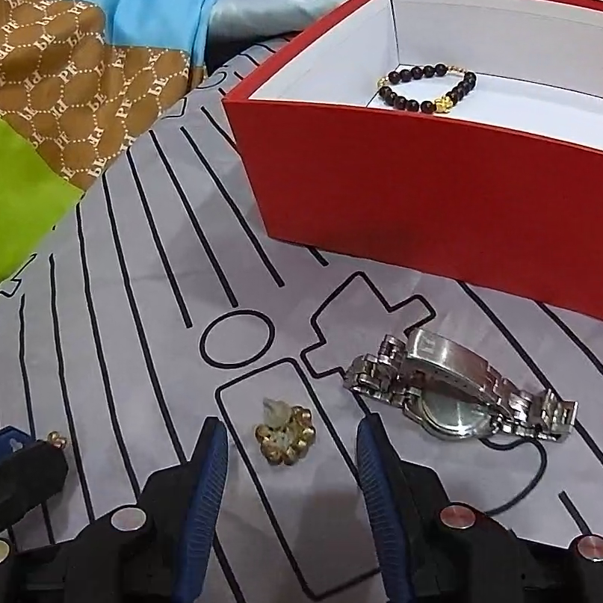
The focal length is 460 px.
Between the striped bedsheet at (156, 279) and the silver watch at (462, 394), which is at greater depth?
the striped bedsheet
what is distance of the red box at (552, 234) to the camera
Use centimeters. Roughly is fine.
approx. 12 centimeters
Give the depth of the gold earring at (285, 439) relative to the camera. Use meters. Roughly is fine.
approx. 0.13 meters
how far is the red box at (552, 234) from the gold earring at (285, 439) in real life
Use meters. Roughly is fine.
approx. 0.10 meters
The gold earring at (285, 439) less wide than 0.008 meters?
nope
